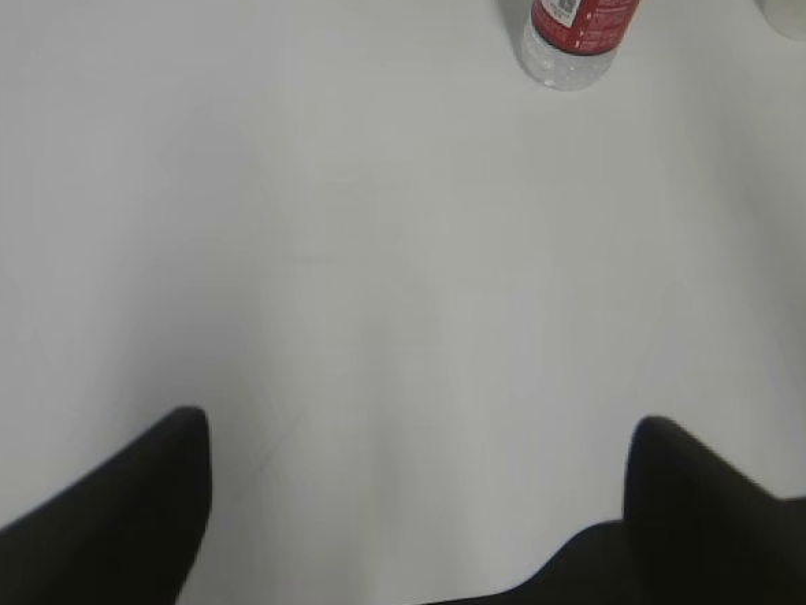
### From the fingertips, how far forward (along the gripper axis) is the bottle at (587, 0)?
approximately 28.9 centimeters

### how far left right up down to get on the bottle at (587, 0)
8.8 centimeters right and 7.8 centimeters up

